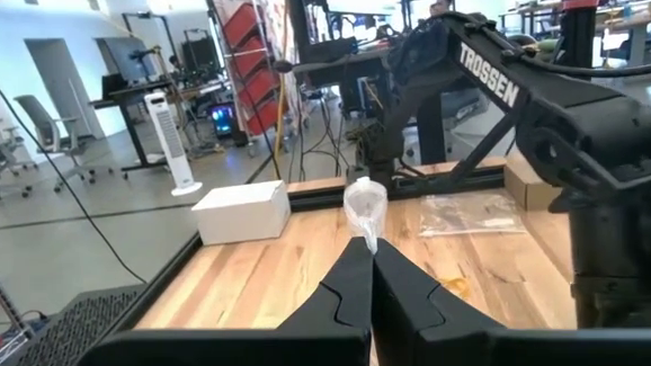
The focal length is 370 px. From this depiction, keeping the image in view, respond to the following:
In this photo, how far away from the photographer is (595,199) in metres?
0.233

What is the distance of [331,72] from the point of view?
1068 millimetres

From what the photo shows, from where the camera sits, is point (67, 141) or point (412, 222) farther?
point (67, 141)

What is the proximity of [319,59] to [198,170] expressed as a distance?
305.4cm

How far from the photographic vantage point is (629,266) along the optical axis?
0.737 feet

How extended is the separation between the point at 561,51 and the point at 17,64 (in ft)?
19.043

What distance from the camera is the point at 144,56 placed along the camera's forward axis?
3814 millimetres

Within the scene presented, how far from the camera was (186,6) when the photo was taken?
4662mm

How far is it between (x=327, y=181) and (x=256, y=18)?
3.117 metres

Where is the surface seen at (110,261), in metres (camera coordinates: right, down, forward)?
(-1.374, 0.507, 2.360)

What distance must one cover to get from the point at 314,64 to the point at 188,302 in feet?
2.471

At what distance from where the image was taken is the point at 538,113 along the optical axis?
0.905ft

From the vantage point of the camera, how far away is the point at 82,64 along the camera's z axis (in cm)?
488.5

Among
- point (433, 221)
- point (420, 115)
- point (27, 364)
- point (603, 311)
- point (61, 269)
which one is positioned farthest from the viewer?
point (61, 269)

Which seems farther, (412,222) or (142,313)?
(412,222)

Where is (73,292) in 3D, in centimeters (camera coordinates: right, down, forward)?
(-142.9, 62.2, 208.9)

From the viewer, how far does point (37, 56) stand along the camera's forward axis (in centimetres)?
463.0

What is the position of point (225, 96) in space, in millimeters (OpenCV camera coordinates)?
(-1204, -1049, 4491)

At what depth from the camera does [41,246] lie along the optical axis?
283.4cm

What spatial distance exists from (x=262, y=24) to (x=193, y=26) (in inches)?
66.13

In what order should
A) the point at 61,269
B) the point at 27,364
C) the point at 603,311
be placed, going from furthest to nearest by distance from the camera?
the point at 61,269
the point at 27,364
the point at 603,311

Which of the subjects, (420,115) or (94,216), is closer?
(420,115)

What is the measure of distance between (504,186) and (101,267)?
8.023 ft
